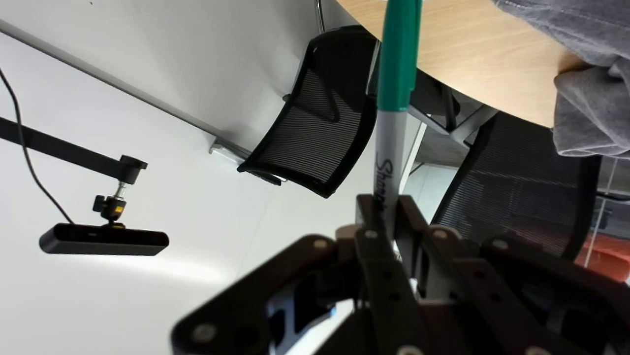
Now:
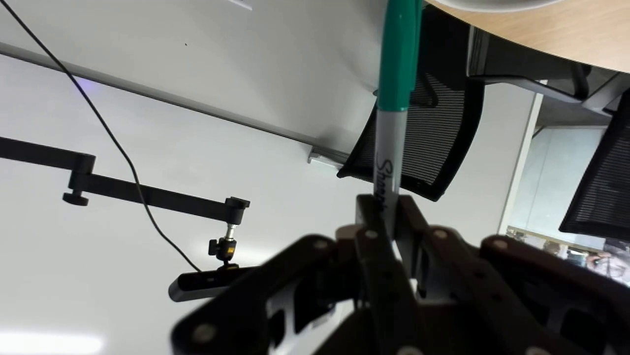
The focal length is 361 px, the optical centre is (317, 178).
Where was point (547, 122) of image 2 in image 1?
[426, 159]
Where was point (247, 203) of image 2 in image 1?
[144, 164]
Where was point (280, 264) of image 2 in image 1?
on the gripper
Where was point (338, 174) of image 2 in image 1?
[239, 169]
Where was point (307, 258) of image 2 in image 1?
on the gripper
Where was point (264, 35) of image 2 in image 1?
[181, 16]
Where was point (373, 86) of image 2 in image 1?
[283, 92]
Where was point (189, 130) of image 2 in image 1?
[80, 95]
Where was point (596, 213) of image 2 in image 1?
[450, 226]
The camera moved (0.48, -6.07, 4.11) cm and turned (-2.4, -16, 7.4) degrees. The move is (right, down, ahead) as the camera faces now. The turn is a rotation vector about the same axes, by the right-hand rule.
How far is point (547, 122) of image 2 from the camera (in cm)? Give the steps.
Match in image 1: (426, 159)
Lens distortion: small
Without the rotation = (426, 159) rotated by (2.4, 16, -7.4) degrees = (545, 117)
Disparity in y = 117 - 122 = -5 px, too small to triangulate
Depth ≈ 366.6 cm
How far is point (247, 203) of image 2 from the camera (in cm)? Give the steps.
Match in image 1: (144, 164)
Lens distortion: small
Without the rotation = (144, 164) rotated by (2.4, 16, -7.4) degrees = (254, 165)
Disparity in y = 165 - 203 = -38 px
Pixels from centre = 165 - 178 = -13 px
Depth = (focal length · move down - pixels from centre · move ahead) / disparity = (361 · (-6.07) - (-13) · 4.11) / (-38) = (-2191.27 - (-53.43)) / (-38) = -2137.84 / (-38) = 56.3 cm
